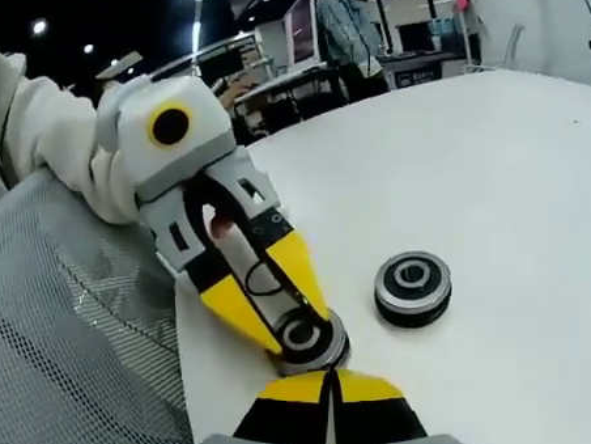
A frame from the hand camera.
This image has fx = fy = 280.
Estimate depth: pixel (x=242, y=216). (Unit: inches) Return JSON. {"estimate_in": 6.5}
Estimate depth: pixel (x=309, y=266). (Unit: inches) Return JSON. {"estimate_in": 5.4}
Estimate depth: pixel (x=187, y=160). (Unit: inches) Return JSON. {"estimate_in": 6.6}
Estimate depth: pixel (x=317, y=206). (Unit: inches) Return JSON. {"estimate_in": 10.6}
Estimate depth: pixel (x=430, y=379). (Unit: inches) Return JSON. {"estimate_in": 4.0}
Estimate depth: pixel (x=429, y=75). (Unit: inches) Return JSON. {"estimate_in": 72.8}
